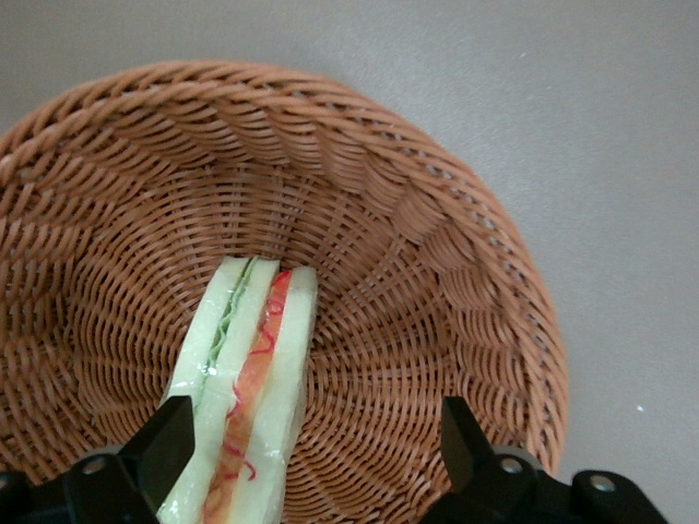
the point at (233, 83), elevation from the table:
5.5 cm
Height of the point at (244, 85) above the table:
5.6 cm
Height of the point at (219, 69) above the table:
5.6 cm
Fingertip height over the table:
7.2 cm
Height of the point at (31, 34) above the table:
0.0 cm
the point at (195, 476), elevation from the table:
9.0 cm
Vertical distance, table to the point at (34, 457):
3.2 cm
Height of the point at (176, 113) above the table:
4.7 cm
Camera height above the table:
21.7 cm
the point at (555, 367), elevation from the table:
5.6 cm
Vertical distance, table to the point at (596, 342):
0.0 cm
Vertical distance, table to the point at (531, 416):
5.5 cm
